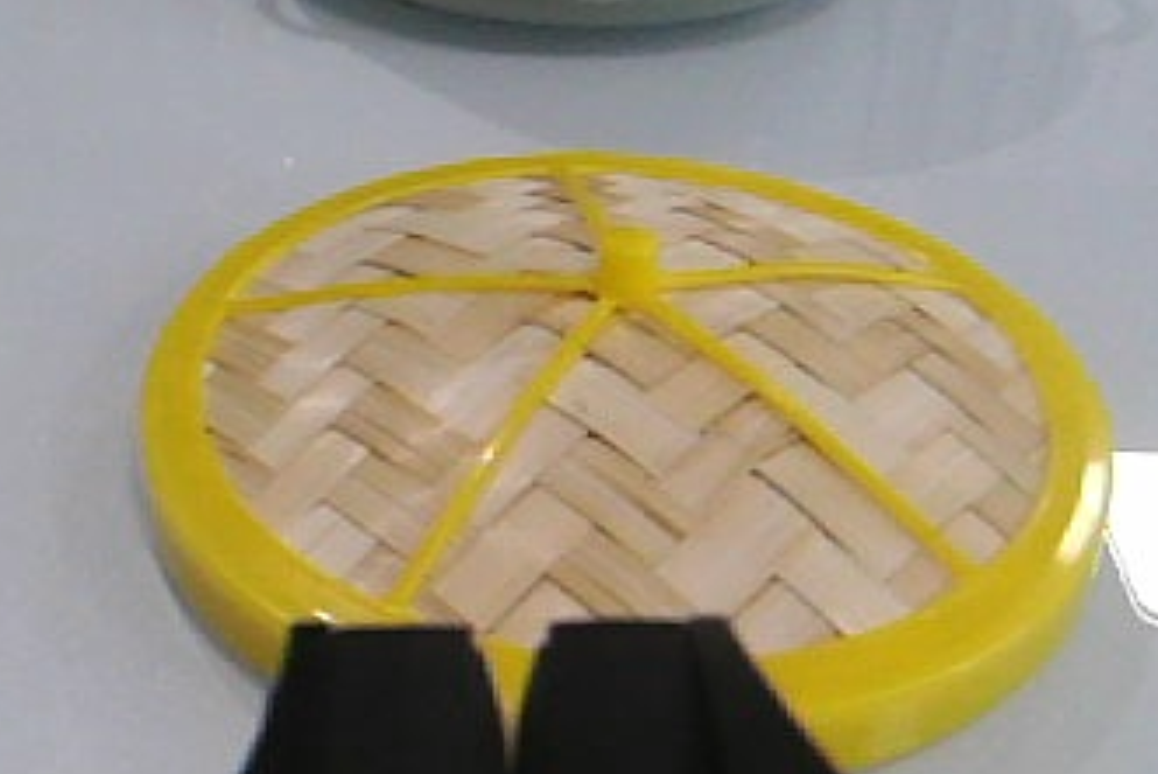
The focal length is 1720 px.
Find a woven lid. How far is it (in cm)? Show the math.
Pixel: (509, 397)
Edge pixels: (150, 361), (1099, 516)
Size in the image = sqrt((1099 - 150)**2 + (516 - 361)**2) = 962 px
Physical size ~ 21.1 cm
Depth = focal length * physical size / size in the image = 1720 * 21.1 / 962 = 37.7 cm
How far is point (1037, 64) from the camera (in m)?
0.609
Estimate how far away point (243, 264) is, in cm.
43.6
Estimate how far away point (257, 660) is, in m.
0.337
